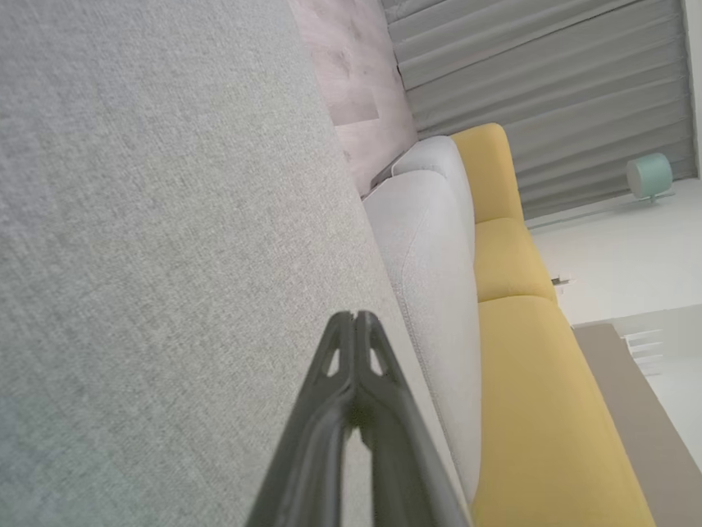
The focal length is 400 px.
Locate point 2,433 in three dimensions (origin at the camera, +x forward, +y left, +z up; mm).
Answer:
(92, 85, -41)

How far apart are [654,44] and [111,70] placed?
396.7cm

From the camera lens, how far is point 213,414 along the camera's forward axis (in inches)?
5.84

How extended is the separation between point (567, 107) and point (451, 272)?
297.1 cm

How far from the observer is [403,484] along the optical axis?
0.06 metres

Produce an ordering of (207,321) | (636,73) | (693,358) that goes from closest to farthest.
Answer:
1. (207,321)
2. (693,358)
3. (636,73)

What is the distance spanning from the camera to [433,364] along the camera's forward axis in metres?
0.67

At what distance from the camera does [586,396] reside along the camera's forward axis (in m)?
1.06

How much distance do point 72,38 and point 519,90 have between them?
3691 mm

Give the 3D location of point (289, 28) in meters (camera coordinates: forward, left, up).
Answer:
(0.341, 0.050, 0.193)

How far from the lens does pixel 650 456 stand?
1.13 meters

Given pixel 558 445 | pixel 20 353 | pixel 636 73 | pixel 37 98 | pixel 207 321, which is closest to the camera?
pixel 20 353

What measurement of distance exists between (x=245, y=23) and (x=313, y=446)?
270 mm

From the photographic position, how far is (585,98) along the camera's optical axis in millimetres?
3189

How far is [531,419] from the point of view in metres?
1.02

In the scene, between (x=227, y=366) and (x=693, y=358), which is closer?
(x=227, y=366)

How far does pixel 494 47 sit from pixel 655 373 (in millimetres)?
2634

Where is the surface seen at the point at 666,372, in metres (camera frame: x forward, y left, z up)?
(1.751, -1.435, -0.492)

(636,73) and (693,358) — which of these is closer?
(693,358)

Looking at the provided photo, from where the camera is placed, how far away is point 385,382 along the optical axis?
77mm

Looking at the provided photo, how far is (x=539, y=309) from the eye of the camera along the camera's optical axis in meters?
1.53

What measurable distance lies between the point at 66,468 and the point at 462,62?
373.2 cm
